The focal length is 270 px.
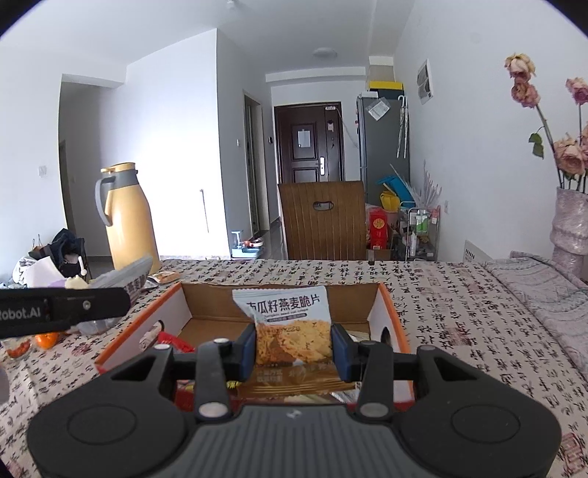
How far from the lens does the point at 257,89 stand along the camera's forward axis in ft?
11.614

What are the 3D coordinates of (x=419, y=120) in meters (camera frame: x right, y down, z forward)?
(1.157, -1.345, 2.089)

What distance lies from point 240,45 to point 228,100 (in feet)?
3.031

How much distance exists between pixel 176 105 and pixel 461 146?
2783 mm

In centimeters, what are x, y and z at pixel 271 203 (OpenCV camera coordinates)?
(-38.3, -101.3, 440.5)

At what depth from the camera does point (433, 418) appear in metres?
0.049

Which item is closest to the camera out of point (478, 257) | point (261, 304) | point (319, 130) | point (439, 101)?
point (261, 304)

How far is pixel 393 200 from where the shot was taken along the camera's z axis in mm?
2481

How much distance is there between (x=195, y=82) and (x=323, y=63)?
7.188 ft

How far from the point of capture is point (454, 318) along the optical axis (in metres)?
0.403

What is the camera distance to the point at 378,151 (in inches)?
107.90

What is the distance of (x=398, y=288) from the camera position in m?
0.527

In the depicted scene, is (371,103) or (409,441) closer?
(409,441)

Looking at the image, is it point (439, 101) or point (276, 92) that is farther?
point (276, 92)

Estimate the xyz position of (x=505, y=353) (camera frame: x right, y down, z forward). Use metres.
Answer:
(0.303, 0.127, 0.293)

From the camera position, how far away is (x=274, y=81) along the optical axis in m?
3.830

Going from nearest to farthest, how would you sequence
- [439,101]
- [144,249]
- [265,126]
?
[144,249]
[439,101]
[265,126]

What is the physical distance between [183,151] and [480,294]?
298.1 centimetres

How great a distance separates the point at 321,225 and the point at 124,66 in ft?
11.479

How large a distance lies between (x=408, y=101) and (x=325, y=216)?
219.1 cm

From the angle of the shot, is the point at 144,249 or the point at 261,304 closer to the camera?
the point at 261,304

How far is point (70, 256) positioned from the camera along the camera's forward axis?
6.003 feet

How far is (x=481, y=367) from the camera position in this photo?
0.281 meters
